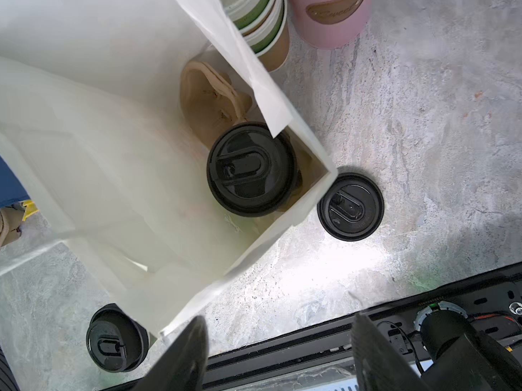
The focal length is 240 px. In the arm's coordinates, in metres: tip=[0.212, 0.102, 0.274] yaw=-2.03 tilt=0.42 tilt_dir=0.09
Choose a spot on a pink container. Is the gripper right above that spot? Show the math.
Pink container: pixel (330, 11)
Spot straight below the gripper: (317, 209)
Offset right in the image ≈ 0.016 m
Offset up in the image ≈ 0.203 m
Image right, in the arm's axes = (cos(yaw), sin(yaw)) = (cos(-2.03), sin(-2.03)) = (-0.443, -0.896)
Image up, in the arm's axes = (-sin(yaw), cos(yaw)) = (0.896, -0.443)
Move = offset right * image right + offset up * image up = 0.016 * (-0.443, -0.896) + 0.203 * (0.896, -0.443) = (0.175, -0.104) m
New position = tip + move = (0.212, 0.102) + (0.175, -0.104) = (0.387, -0.002) m
Distance to move = sqrt(0.175^2 + (-0.104)^2) = 0.204 m
Lined up (within 0.02 m)? 0.204 >= 0.02, so no
